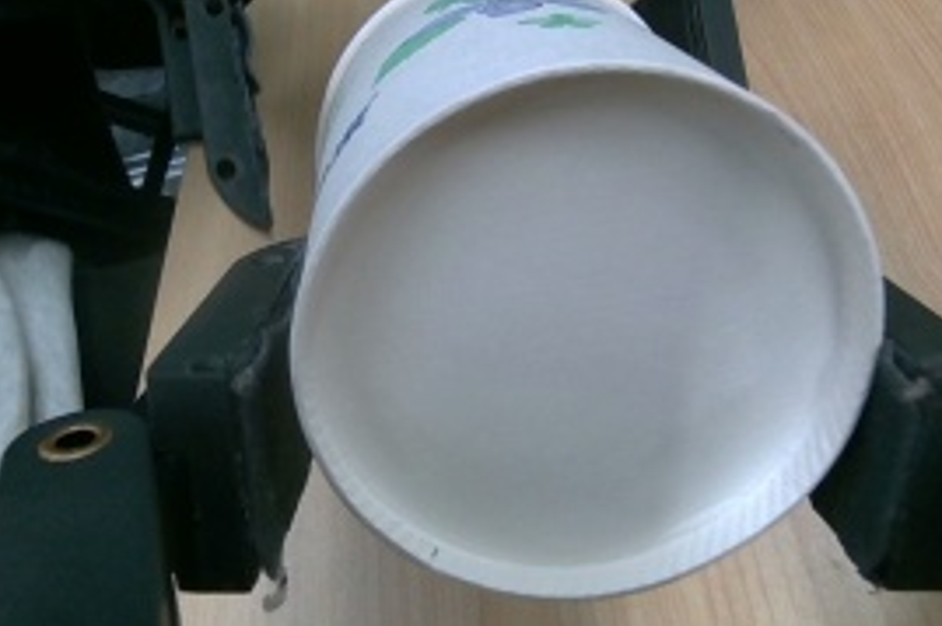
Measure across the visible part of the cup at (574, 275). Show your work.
Physical size ≈ 5.2 cm
Endpoints: (388, 540), (717, 74)
Size in pixels = √((717 - 388)² + (540 - 74)²) = 570 px
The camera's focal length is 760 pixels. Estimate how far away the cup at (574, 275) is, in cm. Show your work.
Depth = focal length × physical size / size in pixels = 760 × 5.2 / 570 = 6.9 cm
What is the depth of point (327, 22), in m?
0.39
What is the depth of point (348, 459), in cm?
7.3
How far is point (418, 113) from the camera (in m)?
0.07
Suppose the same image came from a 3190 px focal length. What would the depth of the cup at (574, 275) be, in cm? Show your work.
Depth = focal length × physical size / size in pixels = 3190 × 5.2 / 570 = 29.1 cm
